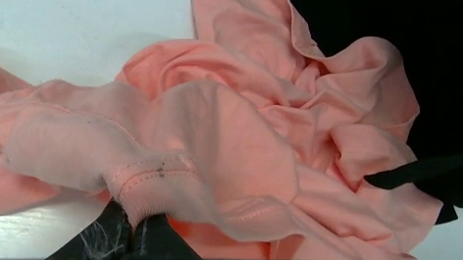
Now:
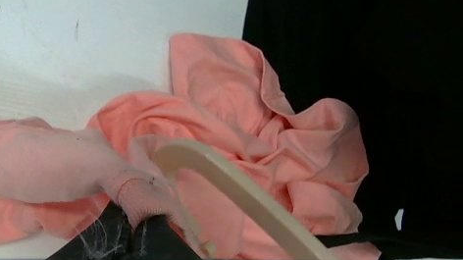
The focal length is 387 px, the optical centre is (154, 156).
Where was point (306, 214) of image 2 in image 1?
[356, 158]
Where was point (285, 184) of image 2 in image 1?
[329, 132]
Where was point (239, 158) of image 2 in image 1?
[278, 103]
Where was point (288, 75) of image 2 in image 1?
[319, 21]
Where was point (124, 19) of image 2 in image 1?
out of view
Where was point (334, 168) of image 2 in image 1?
[381, 111]
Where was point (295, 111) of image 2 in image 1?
[330, 58]
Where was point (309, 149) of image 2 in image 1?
[351, 92]
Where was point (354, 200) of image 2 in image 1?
[407, 142]
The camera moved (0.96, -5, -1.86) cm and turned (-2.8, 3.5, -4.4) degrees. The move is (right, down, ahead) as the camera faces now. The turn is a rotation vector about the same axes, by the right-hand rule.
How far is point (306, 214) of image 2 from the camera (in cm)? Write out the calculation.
Match in image 1: (356, 158)
Lens distortion: small
Corrected for the turn = (356, 158) rotated by (2.8, -3.5, 4.4) degrees = (327, 153)
Disparity in y = 153 - 214 = -61 px
Pixels from centre = 153 - 156 = -3 px
Depth = (focal length * move down - pixels from centre * move ahead) / disparity = (387 * (-5) - (-3) * (-1.86)) / (-61) = (-1935 - 5.58) / (-61) = -1940.58 / (-61) = 31.8 cm
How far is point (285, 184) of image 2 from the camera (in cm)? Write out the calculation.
Match in image 1: (329, 132)
Lens distortion: small
Corrected for the turn = (329, 132) rotated by (2.8, -3.5, 4.4) degrees = (304, 126)
Disparity in y = 126 - 184 = -58 px
Pixels from centre = 126 - 156 = -30 px
Depth = (focal length * move down - pixels from centre * move ahead) / disparity = (387 * (-5) - (-30) * (-1.86)) / (-58) = (-1935 - 55.8) / (-58) = -1990.8 / (-58) = 34.3 cm
